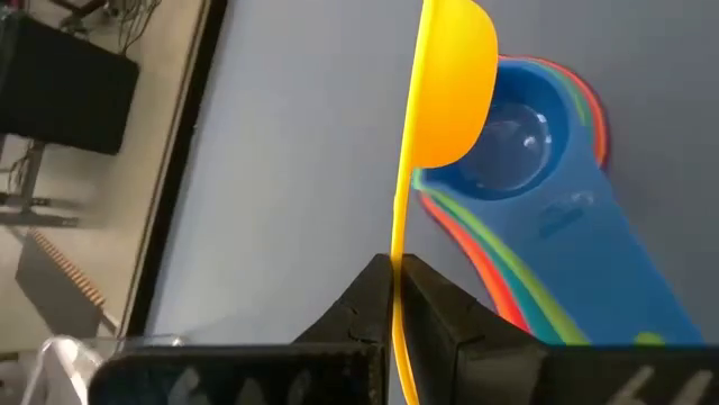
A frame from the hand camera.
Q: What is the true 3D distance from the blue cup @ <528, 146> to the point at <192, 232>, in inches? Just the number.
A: 12.9
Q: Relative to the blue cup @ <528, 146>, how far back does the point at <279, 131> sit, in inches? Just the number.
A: 4.6
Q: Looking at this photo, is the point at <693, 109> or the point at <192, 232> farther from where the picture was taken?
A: point at <192, 232>
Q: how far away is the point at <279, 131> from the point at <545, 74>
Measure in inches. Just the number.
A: 8.3
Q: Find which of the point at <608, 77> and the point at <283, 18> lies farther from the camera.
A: point at <283, 18>
